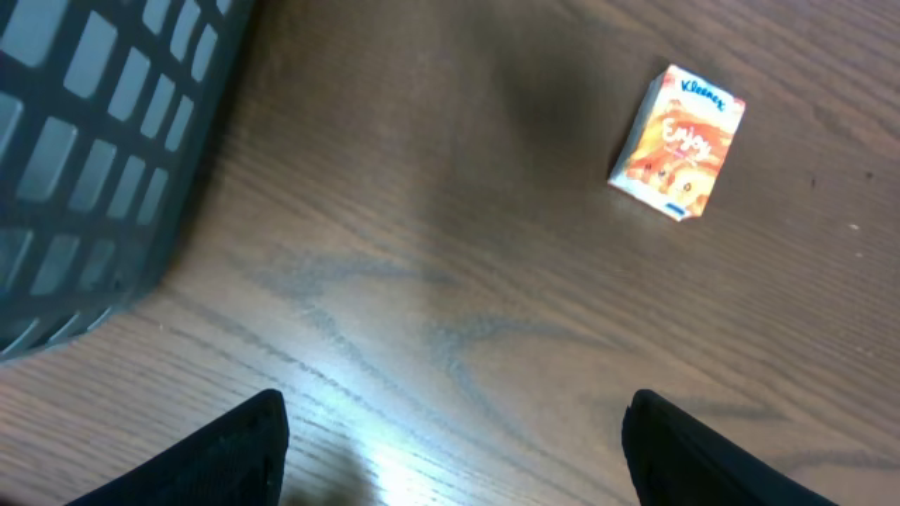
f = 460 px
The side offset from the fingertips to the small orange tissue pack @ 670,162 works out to 5 in right.
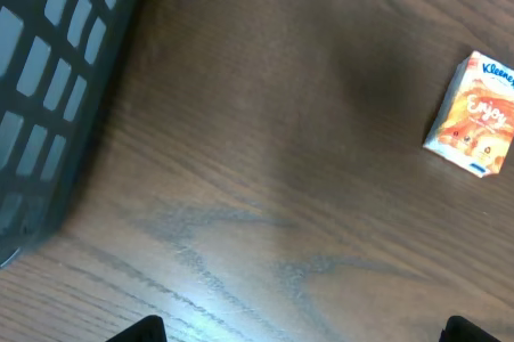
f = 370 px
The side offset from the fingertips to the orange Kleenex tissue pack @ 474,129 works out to 5 in right.
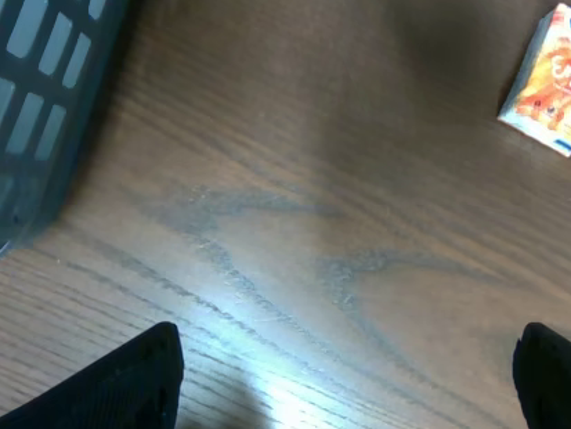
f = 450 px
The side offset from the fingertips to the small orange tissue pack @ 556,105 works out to 5 in right.
